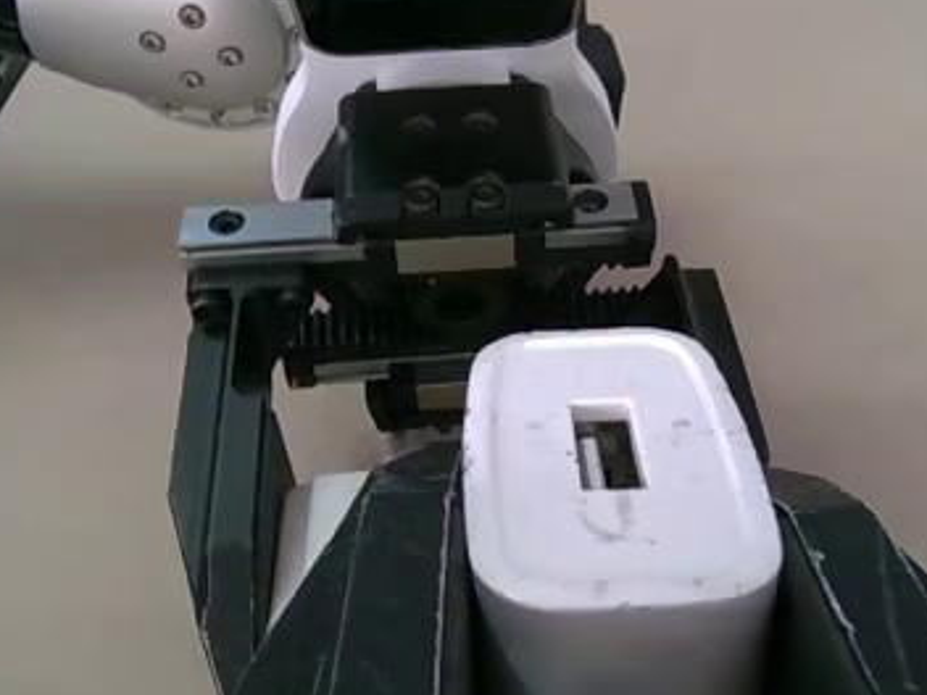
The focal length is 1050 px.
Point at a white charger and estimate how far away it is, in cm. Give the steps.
Location: (620, 519)
Opposite edges: (485, 656), (762, 656)
Apparent size = 762 - 485 = 277 px
Physical size ≈ 1.9 cm
Depth = focal length * physical size / apparent size = 1050 * 1.9 / 277 = 7.2 cm
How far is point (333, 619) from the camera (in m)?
0.066
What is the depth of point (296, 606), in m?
0.067
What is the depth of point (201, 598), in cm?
13.2
